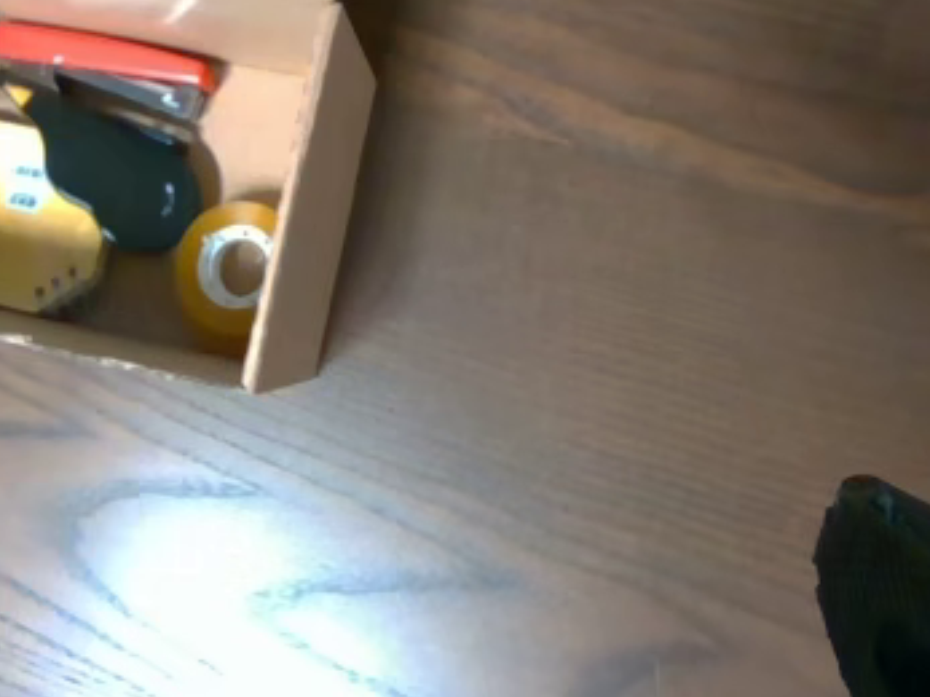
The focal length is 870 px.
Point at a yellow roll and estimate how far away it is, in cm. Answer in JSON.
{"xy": [239, 223], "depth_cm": 36.7}
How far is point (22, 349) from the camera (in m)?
0.392
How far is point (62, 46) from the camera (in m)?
0.376
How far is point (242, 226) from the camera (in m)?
0.367
